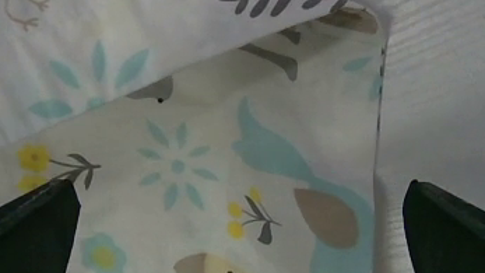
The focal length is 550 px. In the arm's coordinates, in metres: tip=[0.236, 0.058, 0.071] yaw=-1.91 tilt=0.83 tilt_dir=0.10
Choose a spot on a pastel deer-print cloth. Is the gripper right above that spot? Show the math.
Pastel deer-print cloth: pixel (28, 9)
Going straight down, the gripper lands at: (316, 149)
Error right in the picture ≈ -0.067 m
Error up in the picture ≈ 0.052 m
Picture right, in the arm's axes = (cos(yaw), sin(yaw)) = (cos(-1.91), sin(-1.91)) = (-0.333, -0.943)
Picture up, in the arm's axes = (-sin(yaw), cos(yaw)) = (0.943, -0.333)
Move = error right · picture right + error up · picture up = -0.067 · (-0.333, -0.943) + 0.052 · (0.943, -0.333) = (0.071, 0.046) m
New position = tip + move = (0.236, 0.058) + (0.071, 0.046) = (0.307, 0.104) m
Distance to move = √(0.071² + 0.046²) = 0.085 m
Lined up (within 0.02 m)? 0.085 ≥ 0.02, so no
